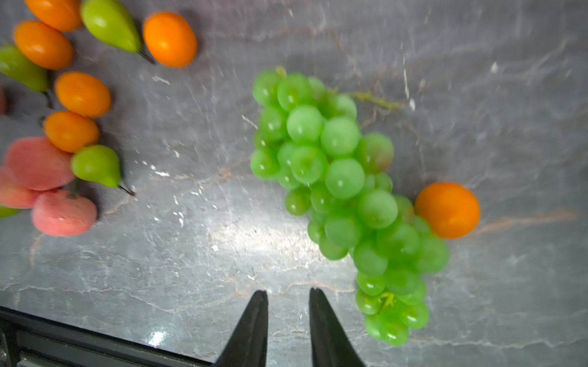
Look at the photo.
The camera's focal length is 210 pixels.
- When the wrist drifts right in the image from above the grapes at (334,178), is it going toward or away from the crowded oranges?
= away from
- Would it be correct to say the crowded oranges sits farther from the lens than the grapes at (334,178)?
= yes
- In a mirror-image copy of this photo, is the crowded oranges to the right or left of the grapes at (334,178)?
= right
